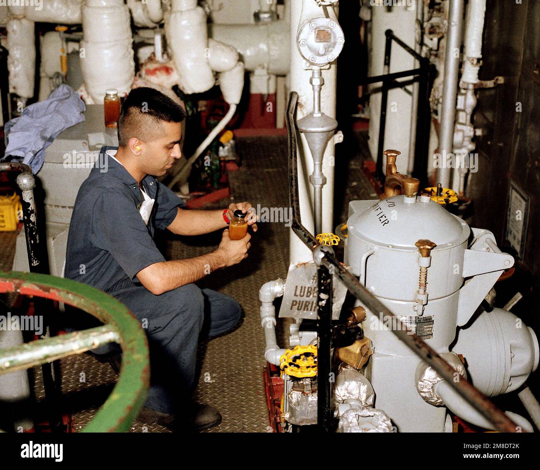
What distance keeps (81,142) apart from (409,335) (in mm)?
2449

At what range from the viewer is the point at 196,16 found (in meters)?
4.14

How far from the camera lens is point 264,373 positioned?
294 centimetres

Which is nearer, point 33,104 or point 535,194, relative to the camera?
point 535,194

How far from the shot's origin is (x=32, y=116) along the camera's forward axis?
3664 mm

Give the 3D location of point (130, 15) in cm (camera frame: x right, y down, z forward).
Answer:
(-93, -145, 423)

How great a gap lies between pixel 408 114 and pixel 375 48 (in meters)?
0.58

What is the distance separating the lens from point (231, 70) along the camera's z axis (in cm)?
448

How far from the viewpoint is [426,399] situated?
212 centimetres

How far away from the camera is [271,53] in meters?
4.79

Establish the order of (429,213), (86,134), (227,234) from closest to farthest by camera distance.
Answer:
(429,213), (227,234), (86,134)

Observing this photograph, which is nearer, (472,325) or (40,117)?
(472,325)

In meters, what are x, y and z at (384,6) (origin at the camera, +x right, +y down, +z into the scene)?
(0.82, -1.64, 4.58)

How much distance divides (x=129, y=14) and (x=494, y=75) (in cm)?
231

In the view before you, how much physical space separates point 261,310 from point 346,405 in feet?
2.17

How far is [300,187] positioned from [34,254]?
1.32m

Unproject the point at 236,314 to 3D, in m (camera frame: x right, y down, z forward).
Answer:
(-0.16, 0.37, 3.01)

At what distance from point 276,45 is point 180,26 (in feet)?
2.90

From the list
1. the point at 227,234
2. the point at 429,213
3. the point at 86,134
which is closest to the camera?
the point at 429,213

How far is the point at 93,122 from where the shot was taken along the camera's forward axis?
3.65 metres

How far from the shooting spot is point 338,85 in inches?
214

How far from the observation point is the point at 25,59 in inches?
184
